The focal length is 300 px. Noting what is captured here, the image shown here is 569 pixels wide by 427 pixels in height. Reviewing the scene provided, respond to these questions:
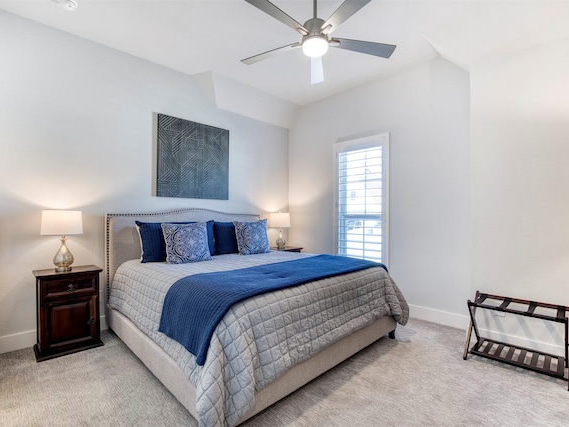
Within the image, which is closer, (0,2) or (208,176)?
(0,2)

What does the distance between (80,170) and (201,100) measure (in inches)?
69.2

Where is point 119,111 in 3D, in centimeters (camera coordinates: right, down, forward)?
(-185, -114, 334)

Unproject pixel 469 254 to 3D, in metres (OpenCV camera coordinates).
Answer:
(2.02, 0.45, 3.29)

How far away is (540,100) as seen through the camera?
262 cm

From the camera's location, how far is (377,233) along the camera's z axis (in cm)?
403

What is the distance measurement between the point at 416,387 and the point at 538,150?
225cm

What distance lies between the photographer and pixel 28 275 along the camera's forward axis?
2800 mm

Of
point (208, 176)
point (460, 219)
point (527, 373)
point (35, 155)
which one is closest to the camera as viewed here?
point (527, 373)

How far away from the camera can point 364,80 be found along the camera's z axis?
4083mm

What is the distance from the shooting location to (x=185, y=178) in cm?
387

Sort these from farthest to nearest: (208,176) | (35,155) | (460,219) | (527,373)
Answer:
(208,176) → (460,219) → (35,155) → (527,373)

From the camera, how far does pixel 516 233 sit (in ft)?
8.92

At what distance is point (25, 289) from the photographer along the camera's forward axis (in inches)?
110

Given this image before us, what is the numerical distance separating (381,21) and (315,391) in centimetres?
319

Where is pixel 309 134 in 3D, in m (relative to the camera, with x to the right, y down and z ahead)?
(0.41, -1.31, 4.95)

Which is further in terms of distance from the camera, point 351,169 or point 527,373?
point 351,169

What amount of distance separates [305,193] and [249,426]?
12.0 ft

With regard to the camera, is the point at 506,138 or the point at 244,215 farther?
the point at 244,215

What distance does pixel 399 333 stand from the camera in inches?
125

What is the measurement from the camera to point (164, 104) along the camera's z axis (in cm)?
369

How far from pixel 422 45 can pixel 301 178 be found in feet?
8.22

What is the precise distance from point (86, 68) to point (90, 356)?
2.84m
